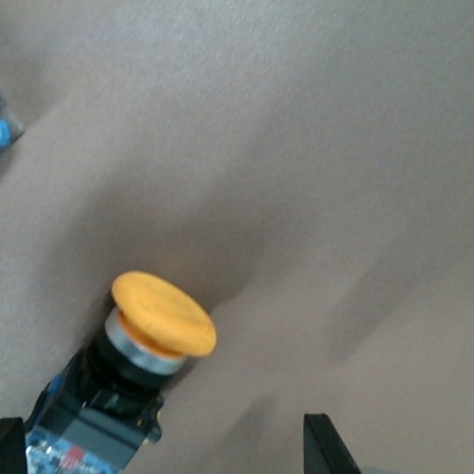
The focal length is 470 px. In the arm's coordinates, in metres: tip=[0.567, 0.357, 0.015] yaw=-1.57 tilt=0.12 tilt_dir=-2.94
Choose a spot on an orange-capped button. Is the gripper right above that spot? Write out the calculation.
Orange-capped button: pixel (133, 374)
Spot straight below the gripper: (164, 424)
Offset right in the image ≈ -0.009 m
Offset up in the image ≈ 0.026 m
Image right, in the arm's axes = (cos(yaw), sin(yaw)) = (cos(-1.57), sin(-1.57)) = (0.001, -1.000)
Image up, in the arm's axes = (-sin(yaw), cos(yaw)) = (1.000, 0.001)
Move = offset right × image right + offset up × image up = -0.009 × (0.001, -1.000) + 0.026 × (1.000, 0.001) = (0.026, 0.009) m
Target = tip + move = (0.567, 0.357) + (0.026, 0.009) = (0.593, 0.366) m
Length of the move = √(0.026² + 0.009²) = 0.028 m
Lined up (within 0.02 m)? 0.028 ≥ 0.02, so no
